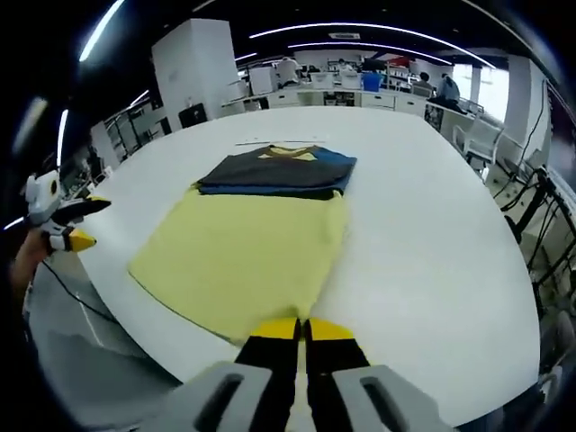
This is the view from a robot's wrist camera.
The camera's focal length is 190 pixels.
1. Give me the depth of the spot at (369, 315). Measure in inches.
approximately 6.5 inches
2. how far is the spot at (337, 282) from the spot at (174, 370) in real life
Measure in inches.
approximately 8.4 inches
3. Camera distance of the spot at (441, 167) (inches)?
approximately 13.8 inches
4. By what amount is the spot at (344, 94) deeper than the spot at (401, 300) (inches)?
approximately 143.5 inches
